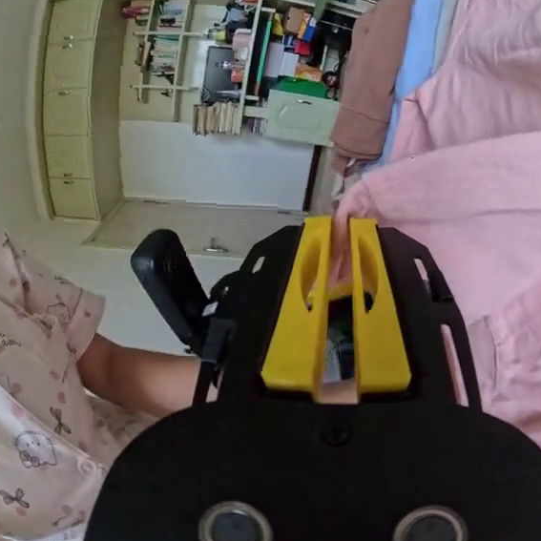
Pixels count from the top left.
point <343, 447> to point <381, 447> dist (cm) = 0.7
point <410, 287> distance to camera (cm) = 7.7
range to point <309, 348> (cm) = 7.1
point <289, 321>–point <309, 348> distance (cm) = 1.1
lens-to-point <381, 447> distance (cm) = 4.4
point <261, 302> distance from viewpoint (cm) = 8.5
